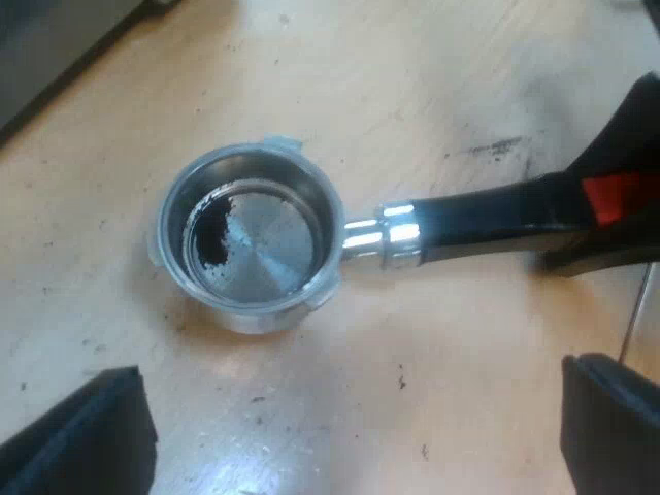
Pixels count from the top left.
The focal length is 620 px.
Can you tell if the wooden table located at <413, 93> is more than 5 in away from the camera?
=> yes
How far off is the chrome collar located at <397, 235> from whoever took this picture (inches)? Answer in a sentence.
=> The camera is separated from the chrome collar located at <397, 235> by 9.3 in.
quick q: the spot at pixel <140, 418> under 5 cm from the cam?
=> no
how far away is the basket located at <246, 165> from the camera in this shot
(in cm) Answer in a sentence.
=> The z-distance from the camera to the basket located at <246, 165> is 22.0 cm.
